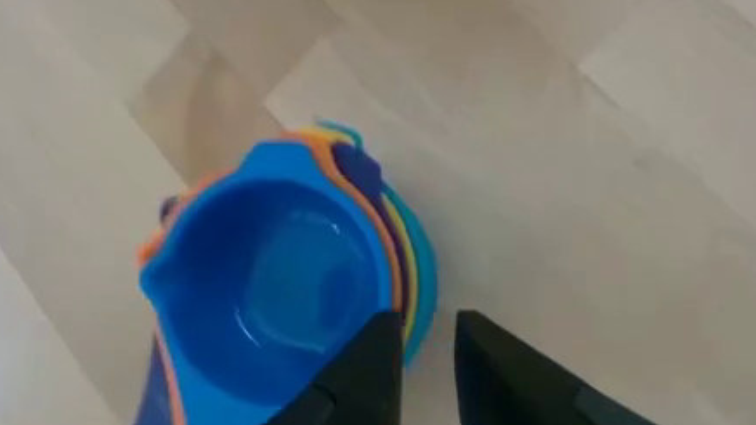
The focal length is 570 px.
Q: Lateral offset, tool tip to the blue cup seen at (278, 299) in millimeters? Roughly is fine. Tell me briefly.
A: 41 millimetres left or so.
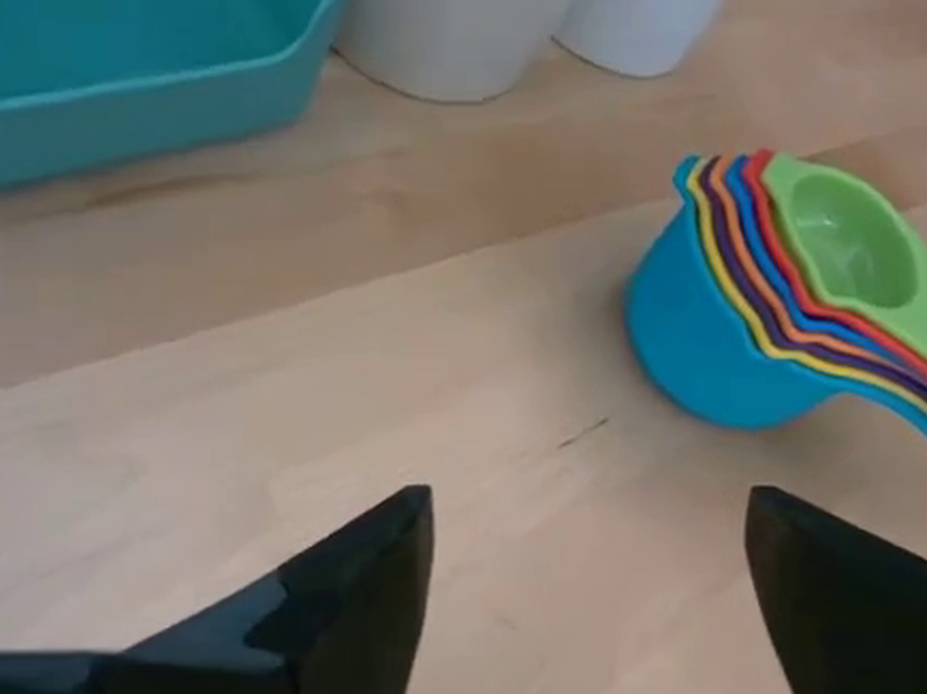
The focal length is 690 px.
Q: Lateral offset, tool tip to the blue cup seen at (710, 321) in millimeters? Roughly is fine. Tell me briefly.
A: 47 millimetres right or so.
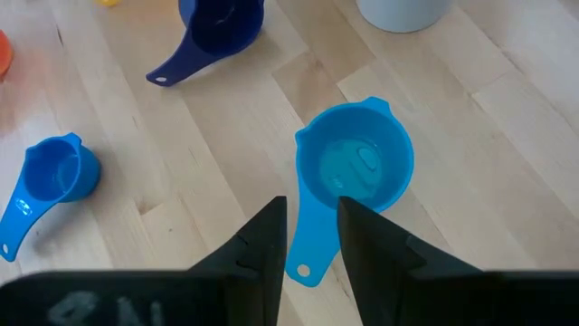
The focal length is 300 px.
Q: Lateral offset, tool tip to the light blue cup seen at (355, 165) in millimeters? Roughly is fine. Tell me briefly.
A: 51 millimetres right or so.
